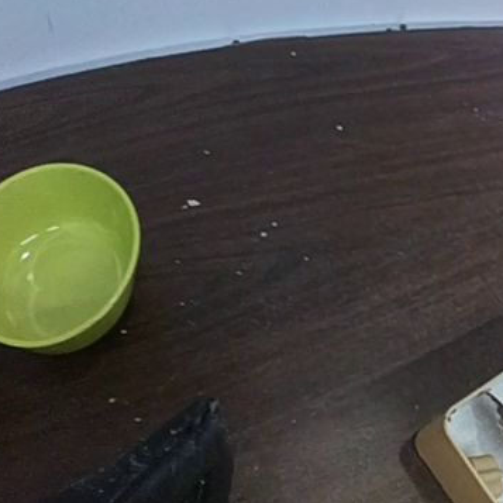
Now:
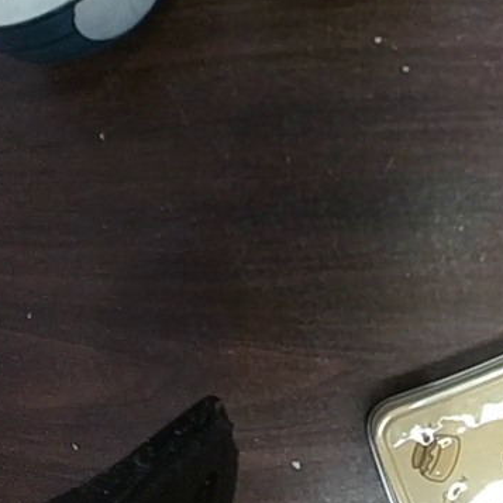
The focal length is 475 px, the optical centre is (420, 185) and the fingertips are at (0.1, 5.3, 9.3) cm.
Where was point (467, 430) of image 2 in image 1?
out of view
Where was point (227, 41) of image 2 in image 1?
[7, 426]
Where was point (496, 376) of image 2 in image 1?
out of view
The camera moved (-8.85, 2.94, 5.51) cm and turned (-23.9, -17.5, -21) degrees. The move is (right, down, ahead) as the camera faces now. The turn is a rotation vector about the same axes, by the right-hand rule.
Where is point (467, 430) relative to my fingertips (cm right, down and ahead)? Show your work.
Same point in image 1: out of view, so can't triangulate
Estimated depth ≈ 16.8 cm
Right of the camera ≈ 1.8 cm
Down from the camera ≈ 9.5 cm
Offset = (right, down, depth) - fingertips = (1.8, 9.5, 16.8) - (0.1, 5.3, 9.3) = (1.7, 4.2, 7.5) cm
If I closed now, would that point be between the fingertips? no
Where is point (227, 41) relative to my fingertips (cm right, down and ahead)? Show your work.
Same point in image 1: (7, 426)
Lens distortion: too large to triangulate
Estimated depth ≈ 19.2 cm
Right of the camera ≈ -8.5 cm
Down from the camera ≈ -6.4 cm
Offset = (right, down, depth) - fingertips = (-8.5, -6.4, 19.2) - (0.1, 5.3, 9.3) = (-8.6, -11.7, 9.9) cm
If I closed now, would that point be between the fingertips? no
